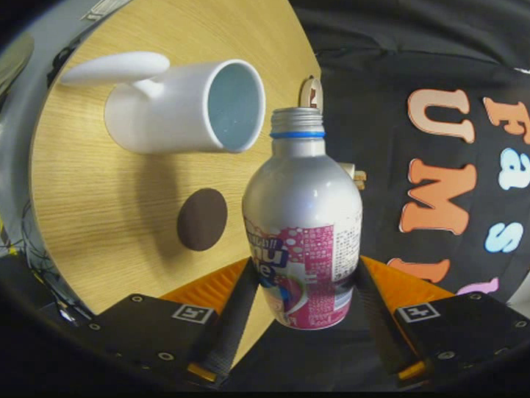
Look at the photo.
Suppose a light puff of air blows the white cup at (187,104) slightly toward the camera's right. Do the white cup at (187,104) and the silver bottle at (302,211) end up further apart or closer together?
closer together
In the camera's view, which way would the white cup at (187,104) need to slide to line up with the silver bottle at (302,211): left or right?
right
